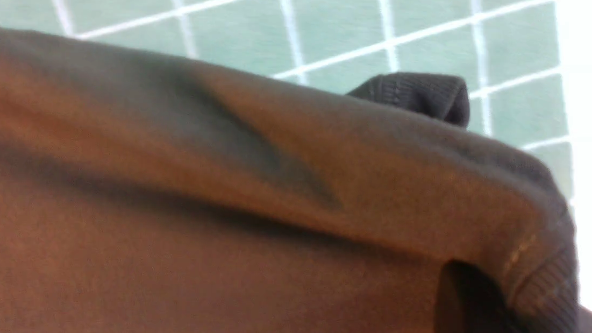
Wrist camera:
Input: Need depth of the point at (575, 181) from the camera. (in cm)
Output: Close to 28.2 cm.
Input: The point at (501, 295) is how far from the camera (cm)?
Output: Looks like 9.4 cm.
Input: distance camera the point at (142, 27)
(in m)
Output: The camera is 0.209 m from the point at (142, 27).
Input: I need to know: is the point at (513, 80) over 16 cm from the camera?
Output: yes
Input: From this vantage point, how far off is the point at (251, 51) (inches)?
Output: Looks like 8.8 in.
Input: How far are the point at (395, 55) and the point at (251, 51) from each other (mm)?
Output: Just about 71 mm.
